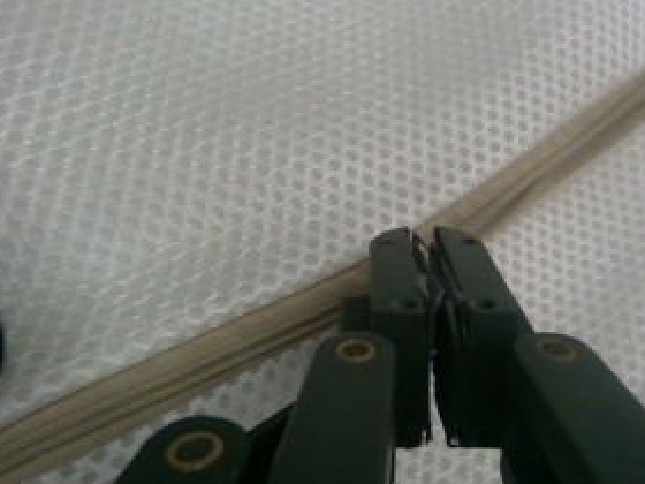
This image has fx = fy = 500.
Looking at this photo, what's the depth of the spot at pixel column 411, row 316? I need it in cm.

7.1 centimeters

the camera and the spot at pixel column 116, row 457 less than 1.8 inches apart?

no

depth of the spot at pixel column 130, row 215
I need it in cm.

10.6 centimeters

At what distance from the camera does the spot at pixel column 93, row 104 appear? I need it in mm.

111 millimeters

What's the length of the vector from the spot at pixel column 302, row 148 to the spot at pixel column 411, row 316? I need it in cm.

6.0 centimeters

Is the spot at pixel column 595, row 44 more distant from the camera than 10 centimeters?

yes

